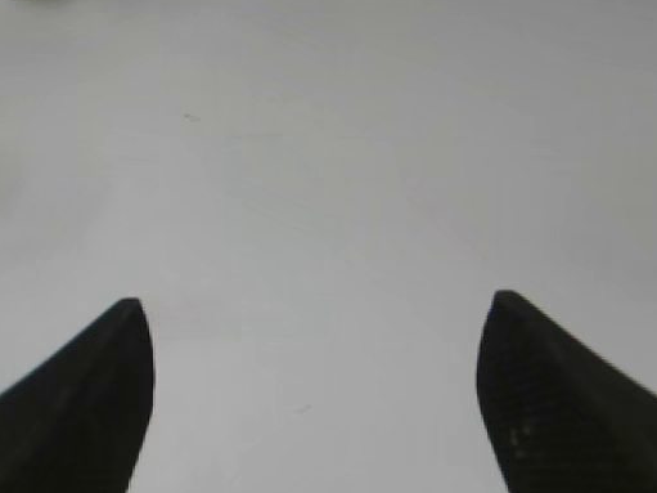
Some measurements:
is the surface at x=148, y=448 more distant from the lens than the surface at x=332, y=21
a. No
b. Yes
a. No
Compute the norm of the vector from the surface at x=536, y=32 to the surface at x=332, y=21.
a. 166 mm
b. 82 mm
a. 166 mm
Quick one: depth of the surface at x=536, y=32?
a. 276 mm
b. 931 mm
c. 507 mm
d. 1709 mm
c. 507 mm
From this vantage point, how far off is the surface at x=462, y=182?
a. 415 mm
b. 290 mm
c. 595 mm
a. 415 mm
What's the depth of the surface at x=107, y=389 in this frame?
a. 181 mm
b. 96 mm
b. 96 mm
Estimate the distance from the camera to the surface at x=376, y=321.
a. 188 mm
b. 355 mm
b. 355 mm
